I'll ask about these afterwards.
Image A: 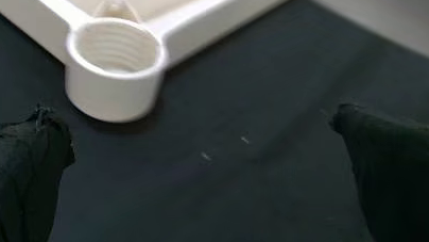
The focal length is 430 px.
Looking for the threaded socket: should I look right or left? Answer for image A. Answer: left
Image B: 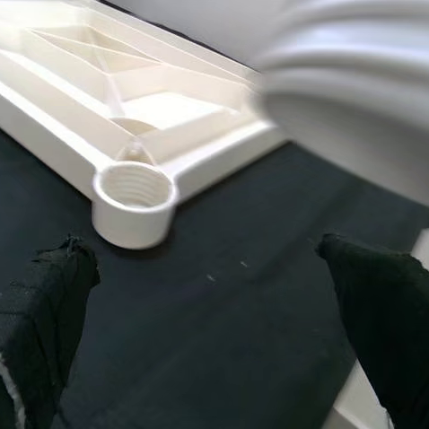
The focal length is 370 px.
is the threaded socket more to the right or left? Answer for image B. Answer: left
